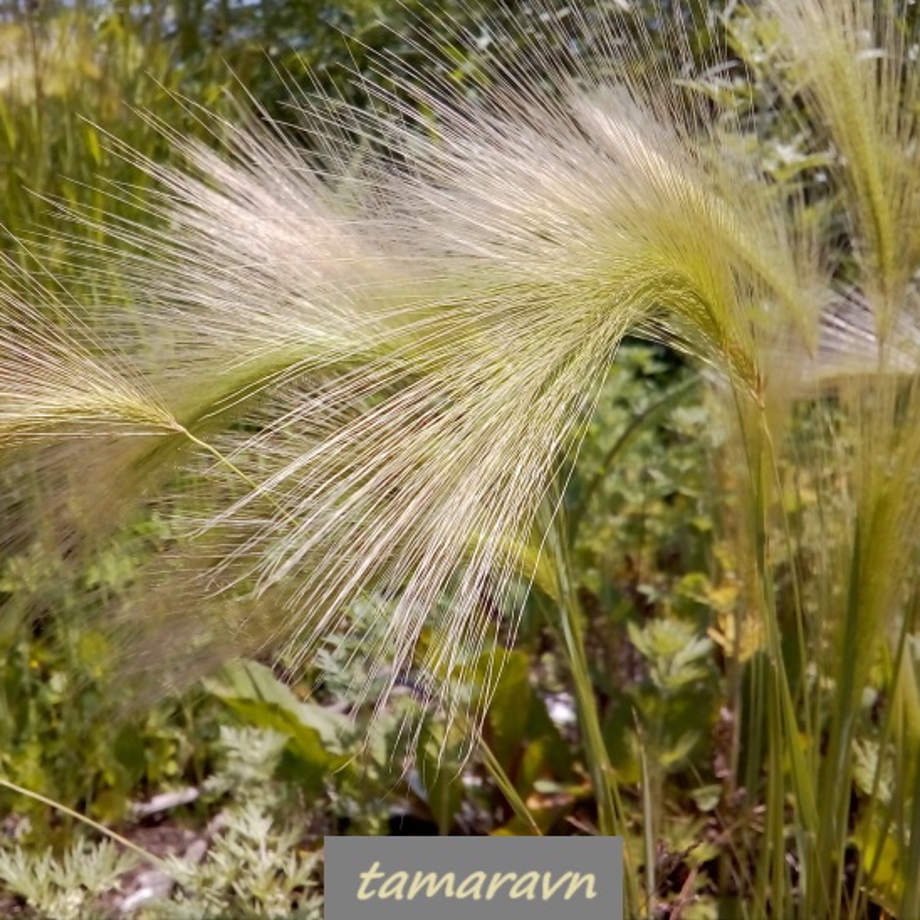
1. Let me know the depth of the green stem at x=78, y=818.
(A) 26.4 cm (B) 113.9 cm (C) 43.0 cm (D) 69.9 cm
(C) 43.0 cm
2. Can you tell how far the green plant stalk at x=778, y=699 is from the camera?
(A) 183.3 cm (B) 401.9 cm (C) 83.6 cm (D) 38.1 cm
(D) 38.1 cm
3. Has point x=882, y=205 got more than 70 cm of space between it and the camera?
(A) No (B) Yes
(A) No
4. What's the depth of point x=84, y=527 in this frame?
(A) 23.7 cm (B) 36.8 cm
(B) 36.8 cm
